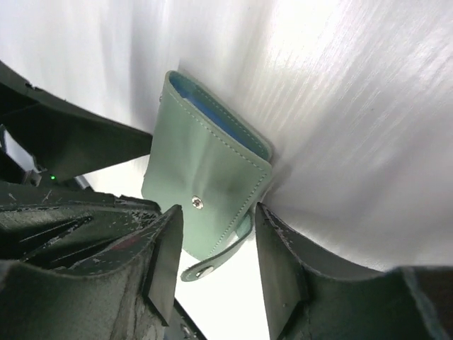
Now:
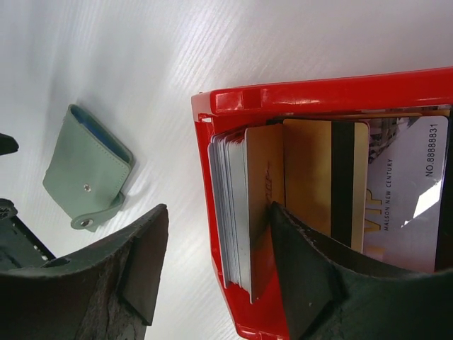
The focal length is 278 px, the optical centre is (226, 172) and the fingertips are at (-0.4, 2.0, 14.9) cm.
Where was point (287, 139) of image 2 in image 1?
out of view
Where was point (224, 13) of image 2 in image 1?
out of view
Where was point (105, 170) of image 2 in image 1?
[227, 173]
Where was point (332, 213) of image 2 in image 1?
out of view
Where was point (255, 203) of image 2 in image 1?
out of view
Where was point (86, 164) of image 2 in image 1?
[195, 166]
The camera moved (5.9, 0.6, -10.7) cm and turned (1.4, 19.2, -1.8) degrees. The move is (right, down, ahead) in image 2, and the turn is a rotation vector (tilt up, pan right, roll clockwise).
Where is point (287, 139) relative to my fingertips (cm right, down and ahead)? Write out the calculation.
Same point in image 1: out of view, so can't triangulate
Depth ≈ 14.3 cm
Right of the camera = (x - centre x) * depth / focal length = (287 - 226) * 14.3 / 278 = 3.1 cm
Down from the camera = (y - centre y) * depth / focal length = (139 - 172) * 14.3 / 278 = -1.7 cm
Offset = (right, down, depth) - fingertips = (3.1, -1.7, 14.3) - (-0.4, 2.0, 14.9) = (3.5, -3.7, -0.6) cm
Between the fingers? no
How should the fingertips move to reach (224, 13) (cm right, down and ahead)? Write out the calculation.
Same point in image 1: out of view, so can't triangulate
Depth ≈ 17.3 cm
Right of the camera = (x - centre x) * depth / focal length = (224 - 226) * 17.3 / 278 = -0.1 cm
Down from the camera = (y - centre y) * depth / focal length = (13 - 172) * 17.3 / 278 = -9.9 cm
Offset = (right, down, depth) - fingertips = (-0.1, -9.9, 17.3) - (-0.4, 2.0, 14.9) = (0.3, -11.9, 2.4) cm
Between the fingers? no
